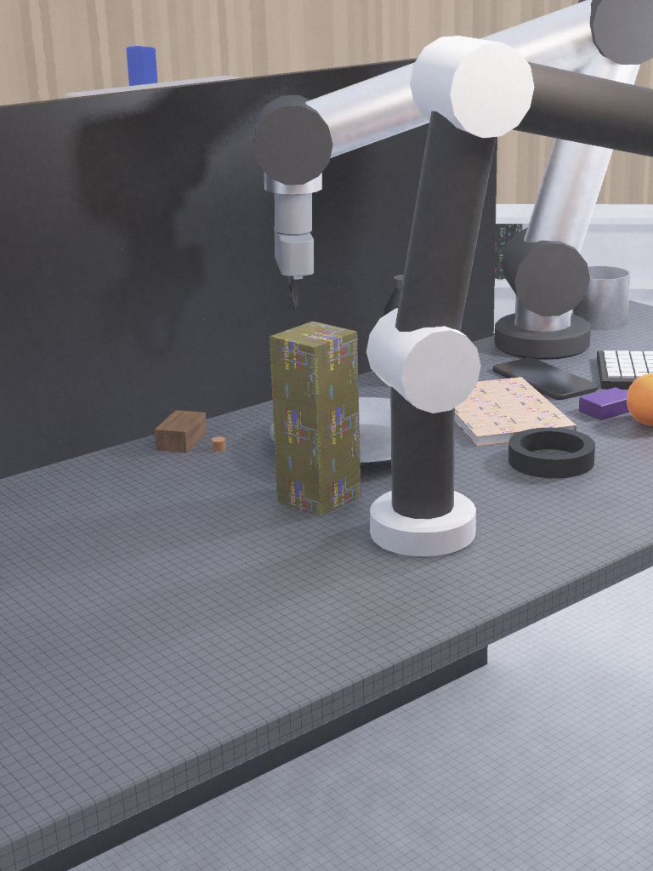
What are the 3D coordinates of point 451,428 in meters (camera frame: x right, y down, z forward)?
(0.127, -0.007, 1.310)

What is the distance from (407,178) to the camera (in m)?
2.24

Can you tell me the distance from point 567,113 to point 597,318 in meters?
0.83

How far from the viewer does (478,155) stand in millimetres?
1210

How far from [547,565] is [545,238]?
712 millimetres

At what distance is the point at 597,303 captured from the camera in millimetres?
2017

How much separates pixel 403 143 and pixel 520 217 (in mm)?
962

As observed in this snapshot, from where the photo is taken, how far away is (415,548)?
131.9 centimetres

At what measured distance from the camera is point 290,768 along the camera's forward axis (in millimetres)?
2441

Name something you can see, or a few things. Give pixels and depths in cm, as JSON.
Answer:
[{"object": "block", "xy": [180, 431], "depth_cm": 160.2}, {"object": "book", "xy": [506, 412], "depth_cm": 167.2}]

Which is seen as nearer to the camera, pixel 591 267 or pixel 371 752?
pixel 591 267

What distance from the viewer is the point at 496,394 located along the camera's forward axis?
173.6cm

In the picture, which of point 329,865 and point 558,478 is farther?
point 329,865

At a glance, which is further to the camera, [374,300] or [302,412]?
[374,300]

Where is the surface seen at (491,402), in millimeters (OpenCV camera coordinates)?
(218, -43, 1706)

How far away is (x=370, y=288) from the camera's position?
2258 mm

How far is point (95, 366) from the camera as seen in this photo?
1956mm

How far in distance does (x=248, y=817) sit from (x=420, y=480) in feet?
3.96
